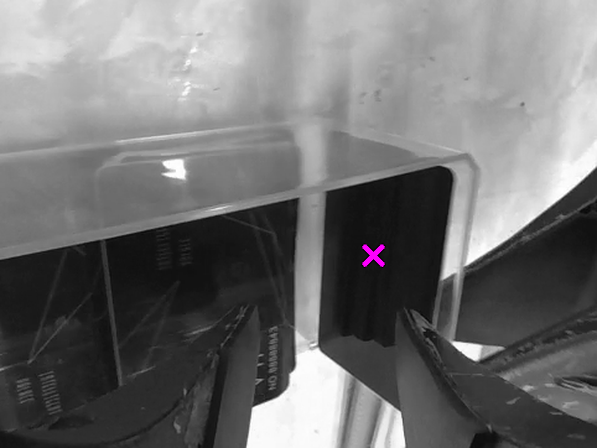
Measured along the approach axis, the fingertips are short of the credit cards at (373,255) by 0.030 meters.
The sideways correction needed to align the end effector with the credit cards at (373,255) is 0.016 meters right.
